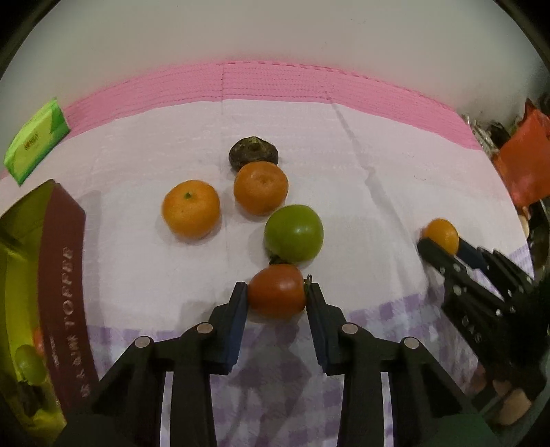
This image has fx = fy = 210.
the point at <173, 268> vs the point at <349, 105> nearer - The point at <173, 268>
red-orange tomato pixel - <276, 292>
est. distance the point at <105, 313> to the point at <333, 276> - 17 cm
